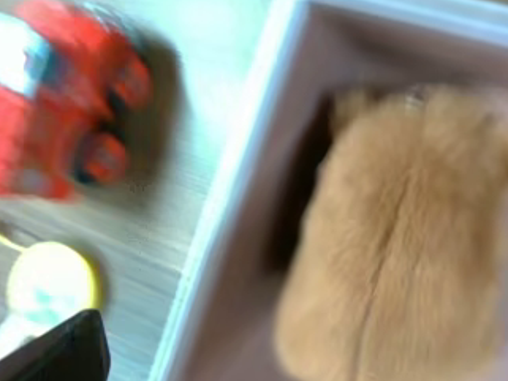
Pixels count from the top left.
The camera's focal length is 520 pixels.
**How far apart sideways are the gripper tips and the brown plush toy @ column 398, row 245, and in what direction, in m? No need to be exact. Answer in a sentence.**
The TCP must translate sideways to align with the brown plush toy @ column 398, row 245, by 0.02 metres right.

**Would moving the gripper 0.03 metres in its pointing direction leave it still before the brown plush toy @ column 398, row 245?**
yes

